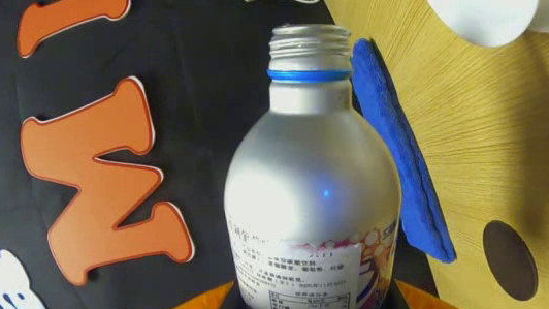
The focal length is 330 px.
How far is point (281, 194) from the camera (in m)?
0.09
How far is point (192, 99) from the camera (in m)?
0.51
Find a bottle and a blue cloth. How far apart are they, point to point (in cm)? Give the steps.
Bottle: at (311, 178), depth ≈ 9.2 cm
Blue cloth: at (375, 90), depth ≈ 40.3 cm
Gap across the image ≈ 12.9 cm
Depth gap = 40.3 - 9.2 = 31.1 cm
Total distance = √(gap across the image² + depth gap²) = √(12.9² + 31.1²) = 33.7 cm
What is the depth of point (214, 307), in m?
0.12
